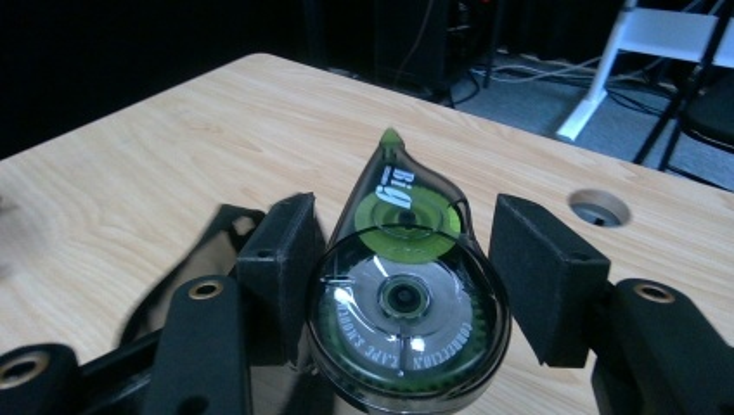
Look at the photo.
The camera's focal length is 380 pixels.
From this vantage point, how far off is the spot at pixel (504, 118)? -> Approximately 153 centimetres.
How far into the scene is the spot at pixel (352, 71), counting from the camera? -> Estimated at 161 centimetres.
The spot at pixel (592, 300) or the spot at pixel (198, 206): which one is nearer the camera? -> the spot at pixel (592, 300)
What's the z-distance of the spot at pixel (400, 54) from the camera? -> Somewhere near 149 centimetres.
Compared with the spot at pixel (243, 47), is the spot at pixel (227, 108) closer to the camera? -> yes
Could you tell me how far apart the spot at pixel (400, 54) and the spot at pixel (352, 71) really are? -> It comes to 23 centimetres.
